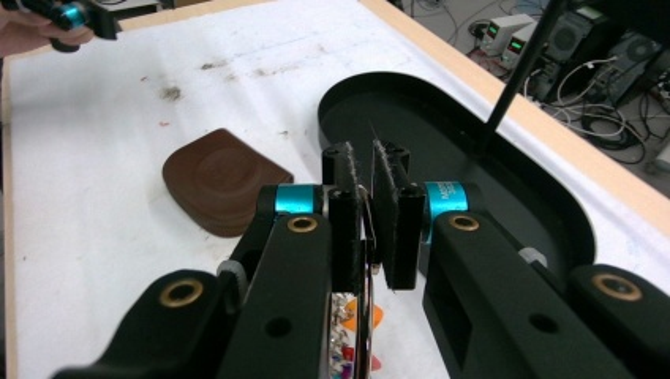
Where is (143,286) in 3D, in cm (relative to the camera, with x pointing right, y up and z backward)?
(-15.1, -7.7, -26.9)

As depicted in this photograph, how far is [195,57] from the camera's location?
46.1cm

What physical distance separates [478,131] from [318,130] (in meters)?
0.168

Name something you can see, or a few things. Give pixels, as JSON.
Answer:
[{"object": "thin ring", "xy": [365, 237]}]

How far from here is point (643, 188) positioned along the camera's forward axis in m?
0.360

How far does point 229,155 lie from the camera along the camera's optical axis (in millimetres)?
319

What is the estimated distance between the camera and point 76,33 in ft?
1.034

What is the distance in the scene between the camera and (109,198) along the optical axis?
31.9cm

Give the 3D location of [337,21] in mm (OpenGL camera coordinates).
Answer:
(4, 264, -538)

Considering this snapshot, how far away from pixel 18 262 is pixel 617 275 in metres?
0.381

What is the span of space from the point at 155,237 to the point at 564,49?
1.540 metres

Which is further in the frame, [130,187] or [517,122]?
[517,122]

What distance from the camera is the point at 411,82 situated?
1.321ft

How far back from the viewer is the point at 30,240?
291mm

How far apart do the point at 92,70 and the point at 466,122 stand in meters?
0.467

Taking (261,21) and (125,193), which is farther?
(261,21)

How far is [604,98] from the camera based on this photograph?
1410 mm

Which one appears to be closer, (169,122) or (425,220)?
(425,220)
